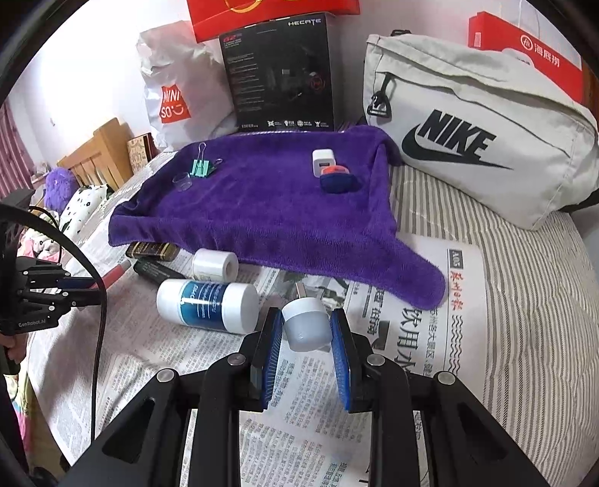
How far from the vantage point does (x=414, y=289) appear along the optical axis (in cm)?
14.9

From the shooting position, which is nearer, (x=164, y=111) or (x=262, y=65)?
(x=262, y=65)

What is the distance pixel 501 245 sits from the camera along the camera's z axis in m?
0.180

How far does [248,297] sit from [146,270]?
13.5cm

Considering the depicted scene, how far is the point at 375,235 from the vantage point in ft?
0.514

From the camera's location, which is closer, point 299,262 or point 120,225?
point 299,262

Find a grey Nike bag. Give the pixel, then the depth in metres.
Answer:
(473, 137), 0.187 metres

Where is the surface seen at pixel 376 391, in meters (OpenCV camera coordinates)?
(0.025, 0.048, 0.063)

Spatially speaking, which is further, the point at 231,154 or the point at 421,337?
the point at 231,154

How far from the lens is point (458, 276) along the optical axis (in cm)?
15.8

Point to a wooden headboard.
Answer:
[100, 156]

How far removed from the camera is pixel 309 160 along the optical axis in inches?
12.40

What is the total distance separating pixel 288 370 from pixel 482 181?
10.93 inches

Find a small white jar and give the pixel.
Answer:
[306, 325]

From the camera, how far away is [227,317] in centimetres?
13.9

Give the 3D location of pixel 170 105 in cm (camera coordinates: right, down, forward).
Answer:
(-25.7, -27.6, 35.7)

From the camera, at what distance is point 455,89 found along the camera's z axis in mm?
185

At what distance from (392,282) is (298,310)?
3.29 inches

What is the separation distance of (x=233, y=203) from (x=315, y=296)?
15.5 cm

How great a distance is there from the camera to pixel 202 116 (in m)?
0.401
